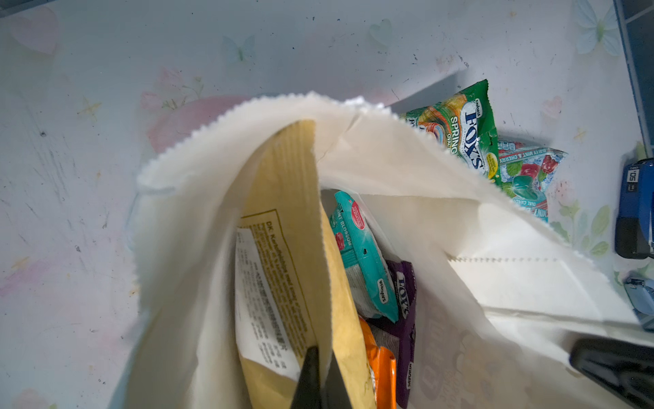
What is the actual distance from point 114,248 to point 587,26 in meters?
0.759

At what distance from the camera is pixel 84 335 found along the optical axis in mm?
301

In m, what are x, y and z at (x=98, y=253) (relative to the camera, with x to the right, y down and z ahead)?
(-0.283, 0.035, 0.296)

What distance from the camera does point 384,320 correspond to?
0.715 ft

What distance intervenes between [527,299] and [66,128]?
0.460 meters

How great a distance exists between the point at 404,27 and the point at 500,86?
171 millimetres

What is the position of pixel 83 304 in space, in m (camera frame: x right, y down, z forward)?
(-0.305, 0.098, 0.298)

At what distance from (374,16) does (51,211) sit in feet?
1.586

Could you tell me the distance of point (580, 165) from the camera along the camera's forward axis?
378 mm

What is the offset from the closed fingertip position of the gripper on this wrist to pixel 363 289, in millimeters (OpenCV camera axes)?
(43, 7, 121)

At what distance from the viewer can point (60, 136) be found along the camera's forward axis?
28.2cm

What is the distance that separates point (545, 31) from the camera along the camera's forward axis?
1.162 feet

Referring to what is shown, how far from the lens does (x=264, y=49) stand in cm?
30.4

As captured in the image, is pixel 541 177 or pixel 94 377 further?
pixel 541 177

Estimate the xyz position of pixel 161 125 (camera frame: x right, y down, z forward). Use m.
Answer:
(-0.201, -0.118, 0.295)

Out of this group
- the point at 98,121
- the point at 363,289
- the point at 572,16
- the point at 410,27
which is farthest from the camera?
the point at 572,16

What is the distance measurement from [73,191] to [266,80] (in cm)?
27.5

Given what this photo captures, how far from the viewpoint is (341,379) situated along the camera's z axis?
0.074m

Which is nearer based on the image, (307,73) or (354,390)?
(354,390)

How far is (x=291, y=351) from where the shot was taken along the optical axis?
8.1 cm

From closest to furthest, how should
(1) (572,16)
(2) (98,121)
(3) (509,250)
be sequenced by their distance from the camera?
(3) (509,250) < (2) (98,121) < (1) (572,16)

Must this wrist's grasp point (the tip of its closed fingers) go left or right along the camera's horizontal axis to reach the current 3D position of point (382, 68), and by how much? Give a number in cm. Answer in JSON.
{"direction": "right", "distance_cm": 9.2}

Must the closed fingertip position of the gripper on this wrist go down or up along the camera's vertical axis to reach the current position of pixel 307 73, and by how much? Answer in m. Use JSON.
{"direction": "up", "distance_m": 0.241}

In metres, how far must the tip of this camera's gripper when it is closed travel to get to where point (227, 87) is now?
0.323

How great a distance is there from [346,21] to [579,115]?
0.399m

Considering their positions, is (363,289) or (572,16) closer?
(363,289)

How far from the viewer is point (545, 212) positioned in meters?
0.337
